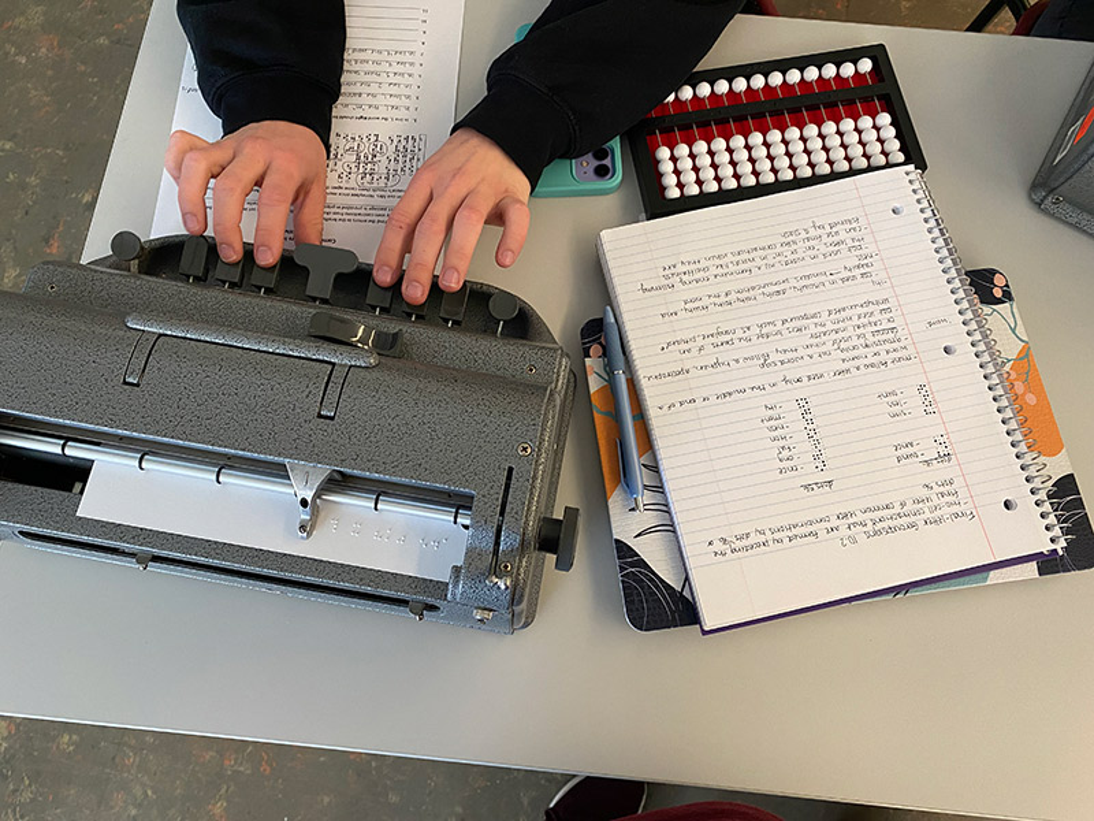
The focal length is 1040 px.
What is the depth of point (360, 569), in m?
0.606
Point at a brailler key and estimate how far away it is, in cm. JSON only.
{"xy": [323, 267], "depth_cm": 66.6}
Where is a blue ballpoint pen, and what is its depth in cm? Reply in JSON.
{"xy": [624, 409], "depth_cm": 69.6}
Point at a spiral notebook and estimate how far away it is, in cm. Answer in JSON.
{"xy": [825, 398], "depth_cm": 70.2}
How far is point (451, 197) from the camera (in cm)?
71.5
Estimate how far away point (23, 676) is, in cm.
67.8
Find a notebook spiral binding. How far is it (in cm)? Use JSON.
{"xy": [989, 359], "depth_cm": 70.9}
